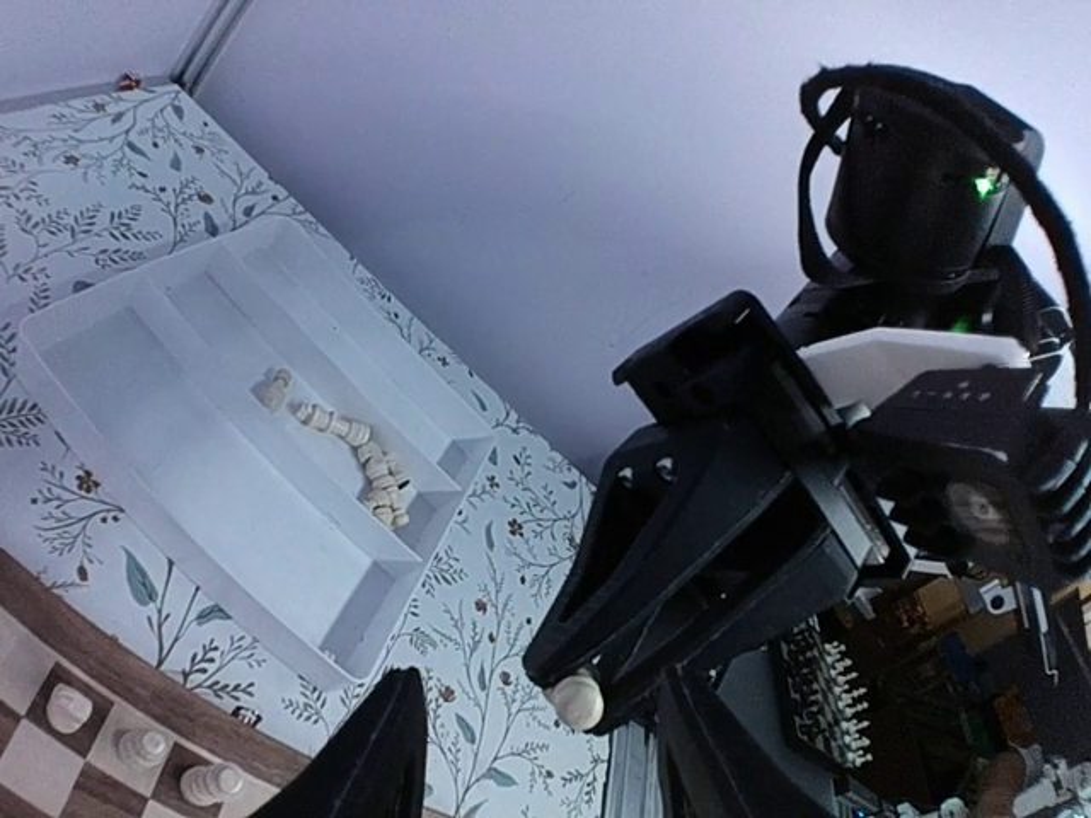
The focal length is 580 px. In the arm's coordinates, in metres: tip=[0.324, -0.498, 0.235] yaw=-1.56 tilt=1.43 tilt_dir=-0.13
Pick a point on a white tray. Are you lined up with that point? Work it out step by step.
White tray: at (145, 367)
Spot straight below the gripper: (240, 787)
Offset right in the image ≈ -0.129 m
Offset up in the image ≈ 0.210 m
Image right, in the arm's axes = (cos(yaw), sin(yaw)) = (cos(-1.56), sin(-1.56)) = (0.011, -1.000)
Image up, in the arm's axes = (-sin(yaw), cos(yaw)) = (1.000, 0.011)
Move = offset right × image right + offset up × image up = -0.129 × (0.011, -1.000) + 0.210 × (1.000, 0.011) = (0.209, 0.131) m
New position = tip + move = (0.324, -0.498) + (0.209, 0.131) = (0.533, -0.367) m
Distance to move = √(0.209² + 0.131²) = 0.247 m
Lined up (within 0.02 m)? 0.247 ≥ 0.02, so no
